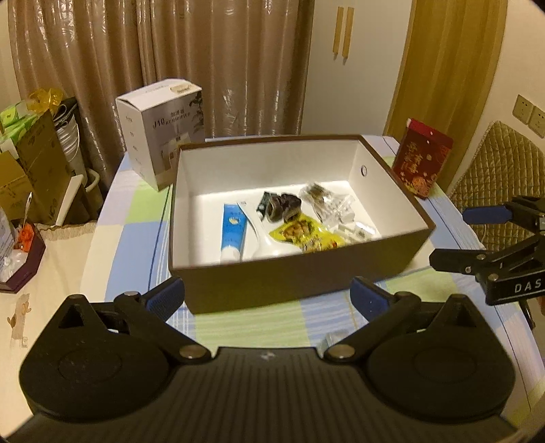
Q: What distance is the surface at [119, 236] from the camera at?
A: 39.9cm
Q: How much distance separates the camera from the yellow snack packet at [307, 235]?
A: 40.6cm
Q: Estimate the camera's range to the brown box at [300, 286].
A: 31.1cm
Q: Camera-to-white humidifier carton at [160, 133] range?
A: 41.2cm
Q: Which would the camera see as farther away: the red packet at [422, 157] or the blue tube at [233, 235]?
A: the red packet
Q: What's the camera depth reading for the surface at [320, 230]?
A: 41.3cm
